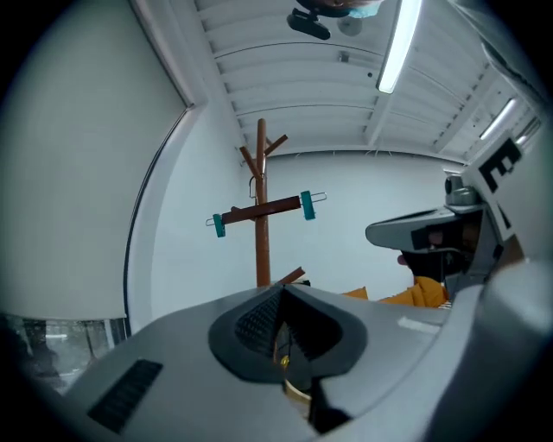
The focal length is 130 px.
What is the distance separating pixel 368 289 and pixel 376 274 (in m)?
0.186

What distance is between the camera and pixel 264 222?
0.309 meters

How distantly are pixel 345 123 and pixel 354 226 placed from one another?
1434mm

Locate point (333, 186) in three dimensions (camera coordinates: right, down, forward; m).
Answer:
(0.714, -0.451, 1.616)

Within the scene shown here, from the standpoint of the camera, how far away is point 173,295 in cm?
47.7

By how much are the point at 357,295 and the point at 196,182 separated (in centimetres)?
165.3

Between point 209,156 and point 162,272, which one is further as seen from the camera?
point 209,156

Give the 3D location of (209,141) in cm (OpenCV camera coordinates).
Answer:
(-58.8, -67.6, 93.9)

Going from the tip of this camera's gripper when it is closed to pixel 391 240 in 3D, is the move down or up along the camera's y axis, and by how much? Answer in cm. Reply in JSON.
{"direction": "up", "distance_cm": 3.2}

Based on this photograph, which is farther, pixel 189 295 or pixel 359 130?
pixel 359 130

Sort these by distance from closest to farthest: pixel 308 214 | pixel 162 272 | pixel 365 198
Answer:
pixel 308 214 → pixel 162 272 → pixel 365 198

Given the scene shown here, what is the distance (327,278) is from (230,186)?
4.676 feet

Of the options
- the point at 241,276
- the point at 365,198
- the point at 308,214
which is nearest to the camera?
the point at 308,214

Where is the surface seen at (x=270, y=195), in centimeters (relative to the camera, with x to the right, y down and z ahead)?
(-11.1, -32.1, 166.7)

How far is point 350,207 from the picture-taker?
4.898 feet

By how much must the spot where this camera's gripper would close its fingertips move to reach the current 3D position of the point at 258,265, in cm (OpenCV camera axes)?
(-5.1, 4.6, 16.6)

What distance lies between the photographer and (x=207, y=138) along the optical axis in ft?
2.993

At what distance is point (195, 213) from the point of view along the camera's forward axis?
76.0 cm

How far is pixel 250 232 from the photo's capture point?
1.493 m

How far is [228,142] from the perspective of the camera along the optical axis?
1343 mm

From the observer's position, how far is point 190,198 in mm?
717

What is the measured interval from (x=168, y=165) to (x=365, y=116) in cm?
227.0

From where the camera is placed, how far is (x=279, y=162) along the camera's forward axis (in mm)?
1833

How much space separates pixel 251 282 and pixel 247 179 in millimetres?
1316

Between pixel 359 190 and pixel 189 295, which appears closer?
pixel 189 295

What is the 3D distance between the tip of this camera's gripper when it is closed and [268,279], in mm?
179

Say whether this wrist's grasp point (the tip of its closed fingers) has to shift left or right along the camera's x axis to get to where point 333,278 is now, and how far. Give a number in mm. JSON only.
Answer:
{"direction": "right", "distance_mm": 574}
